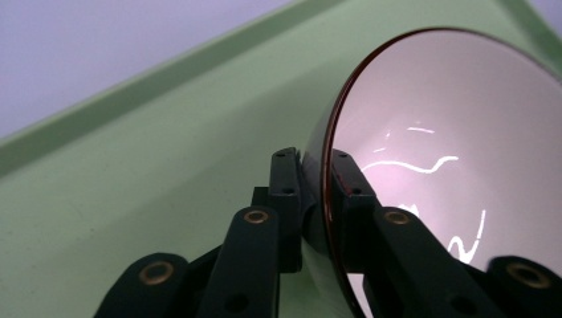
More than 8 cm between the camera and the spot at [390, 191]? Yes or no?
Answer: yes
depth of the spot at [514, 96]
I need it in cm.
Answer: around 16.1 cm
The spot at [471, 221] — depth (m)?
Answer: around 0.179 m
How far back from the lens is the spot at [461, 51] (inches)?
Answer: around 5.4 in
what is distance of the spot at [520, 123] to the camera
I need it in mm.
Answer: around 167 mm
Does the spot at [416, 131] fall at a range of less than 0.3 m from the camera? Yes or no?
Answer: yes
